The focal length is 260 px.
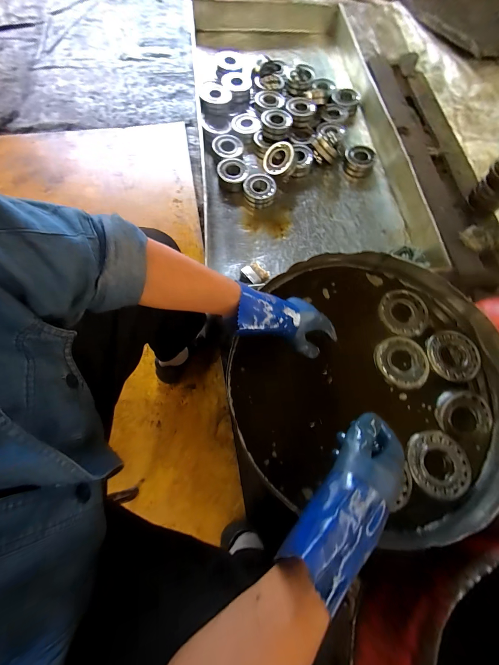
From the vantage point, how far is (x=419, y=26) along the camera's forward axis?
1689 mm

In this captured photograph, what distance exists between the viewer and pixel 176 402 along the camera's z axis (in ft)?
2.810

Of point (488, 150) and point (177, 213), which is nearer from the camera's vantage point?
point (177, 213)

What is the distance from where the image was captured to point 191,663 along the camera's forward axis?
237 mm

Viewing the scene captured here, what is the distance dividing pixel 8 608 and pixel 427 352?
29.50 inches

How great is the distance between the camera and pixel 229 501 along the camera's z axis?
76.8 cm

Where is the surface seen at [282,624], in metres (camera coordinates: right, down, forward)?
(0.030, 0.262, 0.235)

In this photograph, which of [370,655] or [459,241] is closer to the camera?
[370,655]

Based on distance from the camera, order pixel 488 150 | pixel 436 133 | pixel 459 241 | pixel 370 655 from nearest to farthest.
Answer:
pixel 370 655 → pixel 459 241 → pixel 436 133 → pixel 488 150

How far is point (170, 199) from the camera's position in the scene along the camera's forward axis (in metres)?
1.143

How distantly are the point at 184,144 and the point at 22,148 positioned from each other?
0.731 m

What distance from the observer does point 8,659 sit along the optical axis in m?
0.183

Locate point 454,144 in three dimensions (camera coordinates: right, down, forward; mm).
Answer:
(915, -838, 1165)

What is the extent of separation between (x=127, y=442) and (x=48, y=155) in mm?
1361

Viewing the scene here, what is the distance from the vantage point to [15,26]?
1516mm

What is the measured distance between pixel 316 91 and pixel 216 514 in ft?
5.268

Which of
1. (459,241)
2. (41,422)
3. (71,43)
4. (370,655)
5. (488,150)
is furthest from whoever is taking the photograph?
(71,43)

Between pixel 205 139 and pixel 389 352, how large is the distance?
42.73 inches

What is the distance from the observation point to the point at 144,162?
4.171 feet

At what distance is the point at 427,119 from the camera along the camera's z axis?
1239 millimetres

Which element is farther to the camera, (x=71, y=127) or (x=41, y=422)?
(x=71, y=127)

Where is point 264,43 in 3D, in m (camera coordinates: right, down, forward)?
(0.082, -1.559, 1.411)

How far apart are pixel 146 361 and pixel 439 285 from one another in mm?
872
